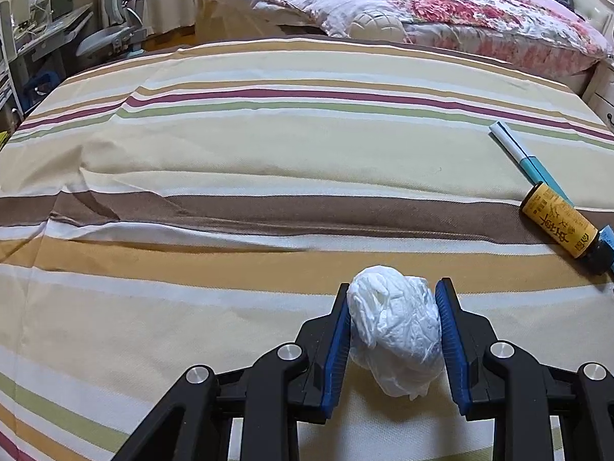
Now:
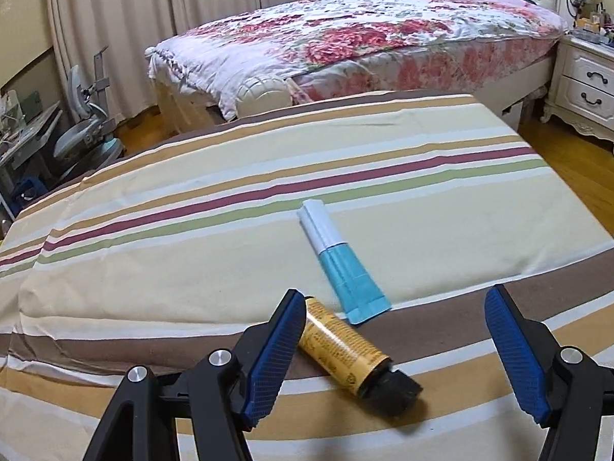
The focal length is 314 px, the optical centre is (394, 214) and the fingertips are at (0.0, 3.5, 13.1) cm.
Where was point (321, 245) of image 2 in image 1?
[522, 154]
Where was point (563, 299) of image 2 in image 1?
out of view
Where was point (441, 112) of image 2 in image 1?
[551, 92]
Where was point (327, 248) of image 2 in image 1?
[528, 157]
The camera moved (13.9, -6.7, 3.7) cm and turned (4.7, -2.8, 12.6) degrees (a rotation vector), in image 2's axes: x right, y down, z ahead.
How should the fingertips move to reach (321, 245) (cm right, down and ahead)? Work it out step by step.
Match in image 1: (522, 154)
Lens distortion: small
With the camera's turn undone = (522, 154) rotated by (-4.7, 2.8, -12.6) degrees = (524, 151)
Parallax in x = 524 - 321 = 203 px
Pixels from centre = 524 - 394 = 130 px
Depth = (focal length * move right - pixels from centre * move ahead) / parallax = (314 * 13.9 - 130 * 3.7) / 203 = (4364.6 - 481) / 203 = 3883.6 / 203 = 19.1 cm
Right of the camera ~ -4.6 cm
Down from the camera ~ 1.9 cm
Offset = (right, down, depth) - fingertips = (-4.6, 1.9, 19.1) - (0.0, 3.5, 13.1) = (-4.6, -1.6, 6.0) cm
Between the fingers? no
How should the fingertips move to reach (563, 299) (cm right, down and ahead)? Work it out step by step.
Match in image 1: out of view, so can't triangulate
Depth by eye ~ 15.8 cm
Right of the camera ~ 9.8 cm
Down from the camera ~ 4.9 cm
Offset = (right, down, depth) - fingertips = (9.8, 4.9, 15.8) - (0.0, 3.5, 13.1) = (9.8, 1.4, 2.7) cm
Between the fingers? no
